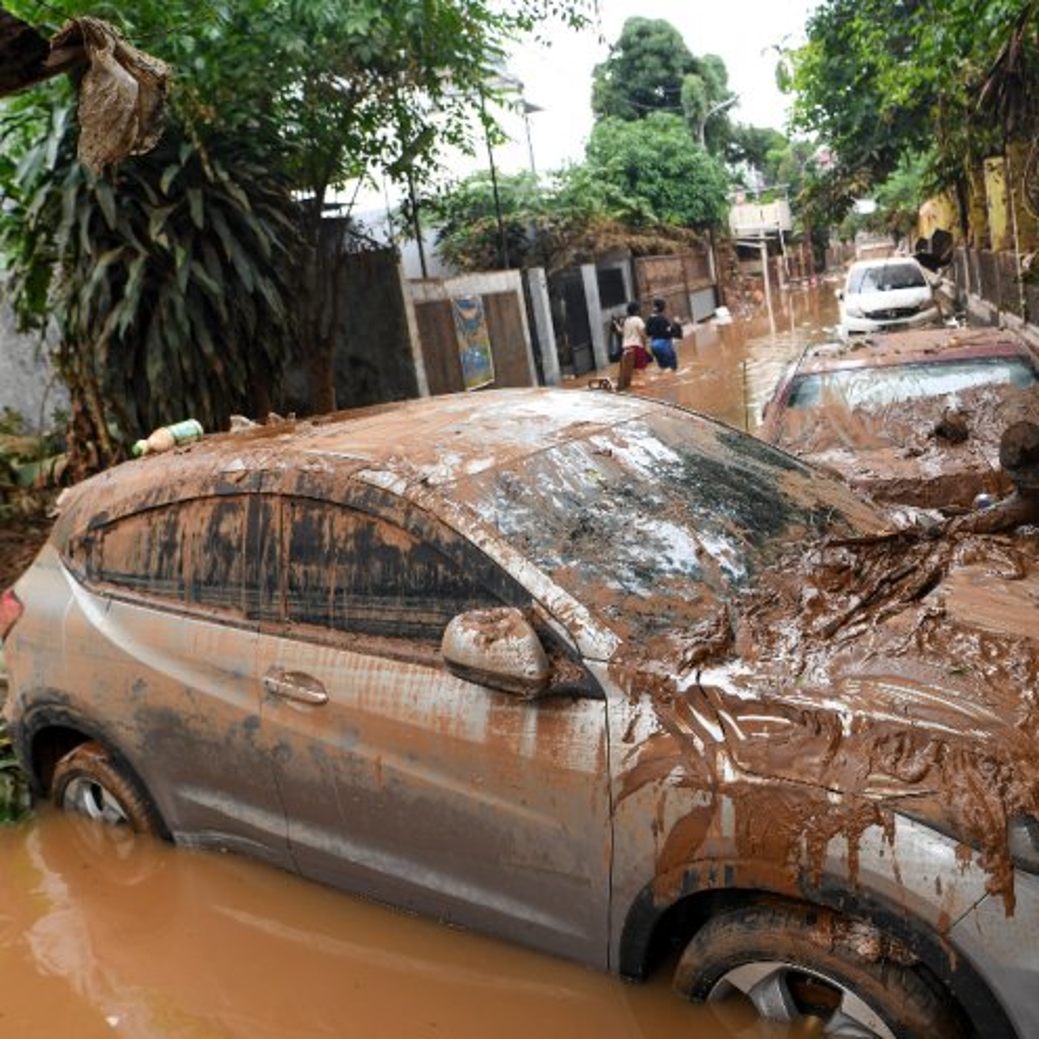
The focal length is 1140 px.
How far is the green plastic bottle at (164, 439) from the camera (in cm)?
495.3
